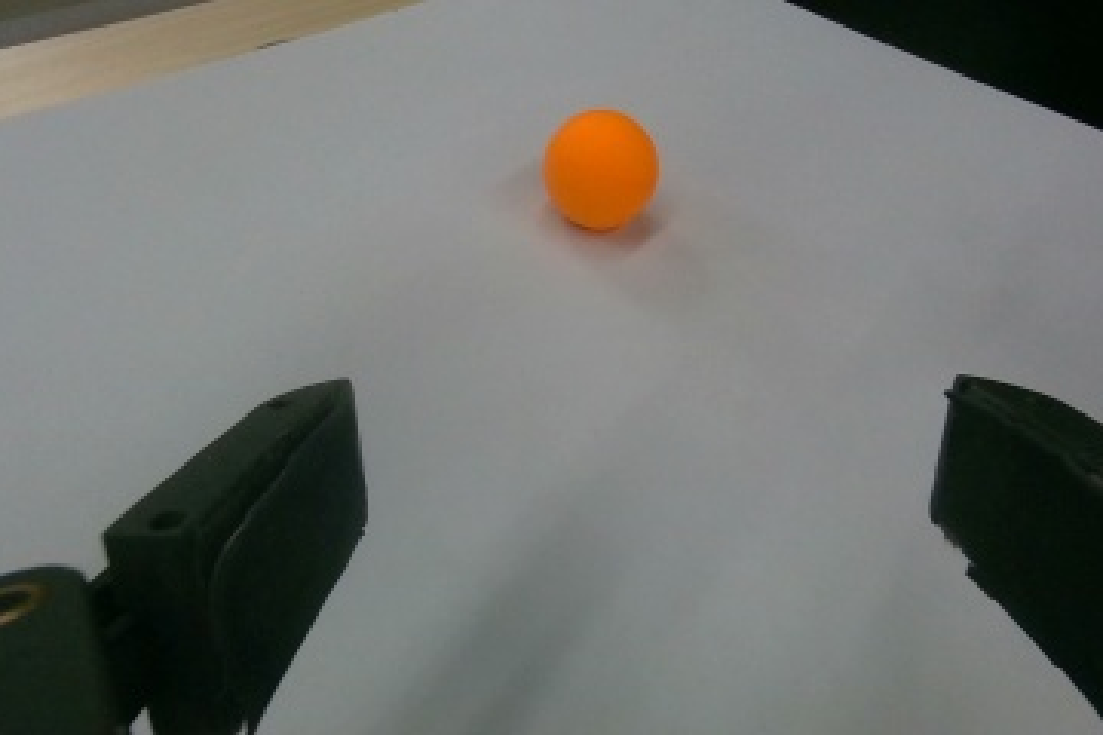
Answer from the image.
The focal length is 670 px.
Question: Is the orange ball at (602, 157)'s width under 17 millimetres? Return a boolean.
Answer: False

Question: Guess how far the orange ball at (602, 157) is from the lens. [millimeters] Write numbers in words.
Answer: Two hundred seventeen millimetres

